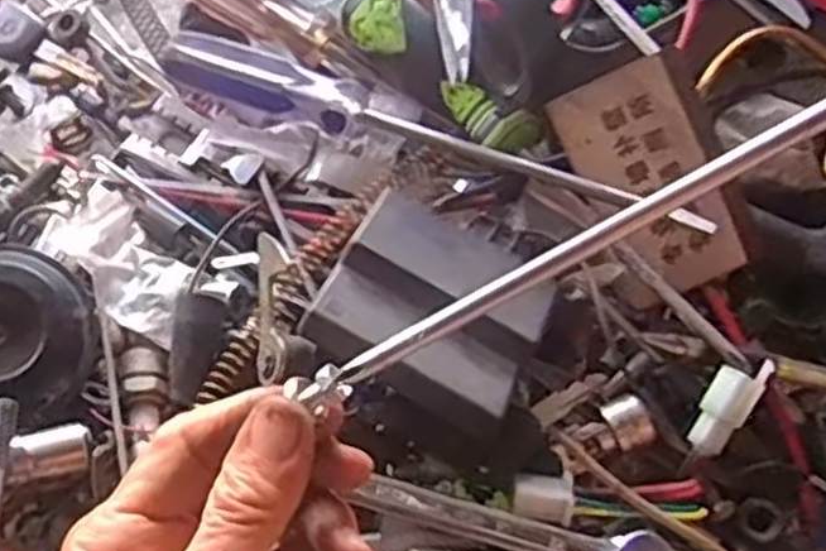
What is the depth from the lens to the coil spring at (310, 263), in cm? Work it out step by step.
Edges: (438, 152), (196, 405)
Real size parallel to the image plane ≈ 14.1 cm
Size in the image = √((438 - 196)² + (405 - 152)²) = 350 px
Focal length ≈ 930 px
Distance from the camera = focal length × real size / size in the image = 930 × 14.1 / 350 = 37.5 cm
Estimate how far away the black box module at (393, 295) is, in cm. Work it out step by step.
Edges: (325, 281), (513, 395)
Real size parallel to the image plane ≈ 8.0 cm
Size in the image = √((513 - 325)² + (395 - 281)²) = 220 px
Distance from the camera = focal length × real size / size in the image = 930 × 8.0 / 220 = 33.8 cm
